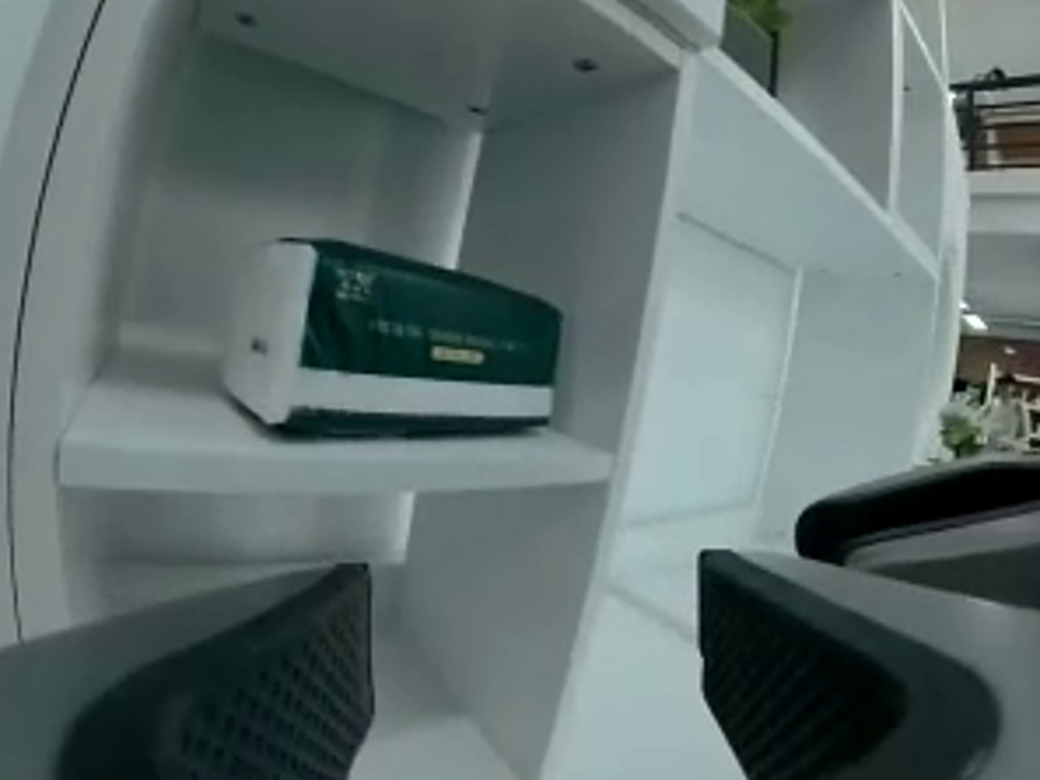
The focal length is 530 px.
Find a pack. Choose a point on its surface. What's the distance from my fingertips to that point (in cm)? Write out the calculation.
Where the fingertips would meet: pixel (559, 558), depth ≈ 11.0 cm
Pack: pixel (393, 341), depth ≈ 22.6 cm
Ahead = object depth − fingertip depth = 22.6 − 11.0 = 11.6 cm
Right of the fingertips ≈ -6.4 cm
Down from the fingertips ≈ -4.2 cm
Straight-line distance = √(ahead² + right² + down²) = √(11.6² + (-6.4)² + (-4.2)²) = 13.9 cm
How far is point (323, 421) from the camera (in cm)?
20.7
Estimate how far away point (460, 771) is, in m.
0.299
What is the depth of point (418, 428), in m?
0.243
